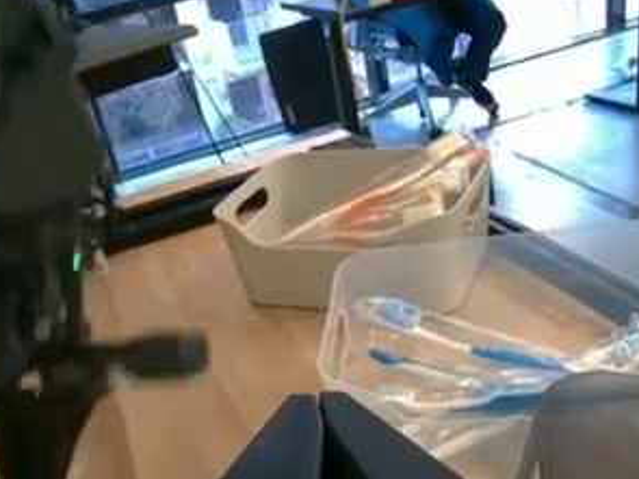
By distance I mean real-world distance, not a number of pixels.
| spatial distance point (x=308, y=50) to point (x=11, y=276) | 3.04 metres |
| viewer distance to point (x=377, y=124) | 3.63 metres |
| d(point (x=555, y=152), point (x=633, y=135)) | 0.32 metres |
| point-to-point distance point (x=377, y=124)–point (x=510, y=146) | 0.69 metres |
